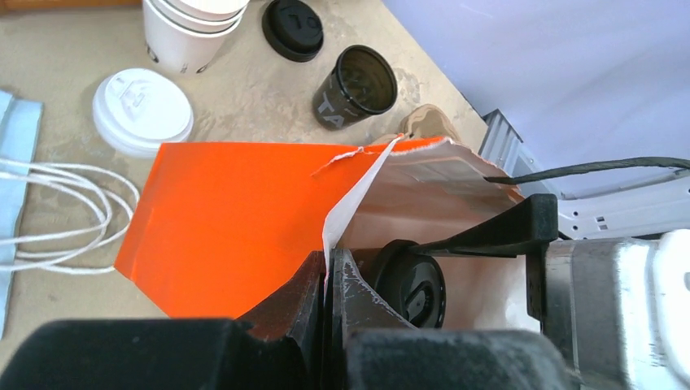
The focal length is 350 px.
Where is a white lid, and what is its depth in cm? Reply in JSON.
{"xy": [142, 109], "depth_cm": 34.3}
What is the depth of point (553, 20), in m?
0.56
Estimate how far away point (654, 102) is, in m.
0.58
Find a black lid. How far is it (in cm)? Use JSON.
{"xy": [290, 22], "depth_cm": 46.8}
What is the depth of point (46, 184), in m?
0.31
